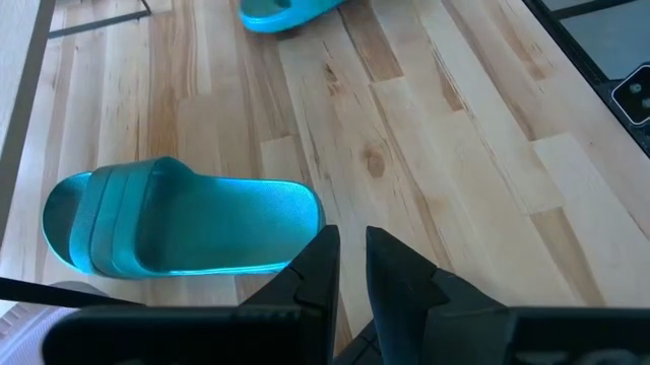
[request] please estimate depth for the surface at (119, 27)
[reply] Around 0.450 m.
[request] What's the distance to the surface at (523, 38) from the camera position?
[reply] Around 0.390 m.
[request] The surface at (411, 267) closer than 0.1 m to the lens?
[reply] Yes.
